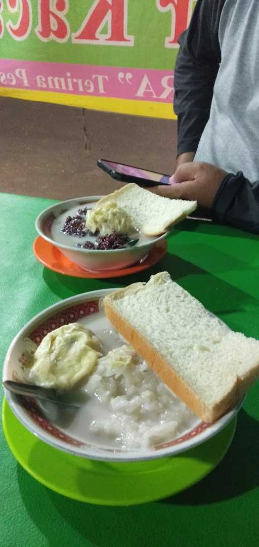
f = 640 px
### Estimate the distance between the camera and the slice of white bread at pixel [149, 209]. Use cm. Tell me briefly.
Maybe 91.9 cm.

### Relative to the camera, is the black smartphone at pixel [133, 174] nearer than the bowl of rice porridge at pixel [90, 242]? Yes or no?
No

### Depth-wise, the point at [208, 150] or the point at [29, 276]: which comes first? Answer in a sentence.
The point at [29, 276] is the nearer one.

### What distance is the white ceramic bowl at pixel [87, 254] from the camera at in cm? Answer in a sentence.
Its depth is about 79.2 cm.

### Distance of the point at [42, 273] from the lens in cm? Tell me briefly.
Looks like 83.7 cm.

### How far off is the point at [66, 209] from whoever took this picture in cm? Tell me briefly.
Maybe 92.4 cm.

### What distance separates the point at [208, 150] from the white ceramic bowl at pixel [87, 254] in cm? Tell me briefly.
Approximately 49.0 cm.

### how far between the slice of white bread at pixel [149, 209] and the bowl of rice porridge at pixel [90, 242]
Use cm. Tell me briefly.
About 12.2 cm.

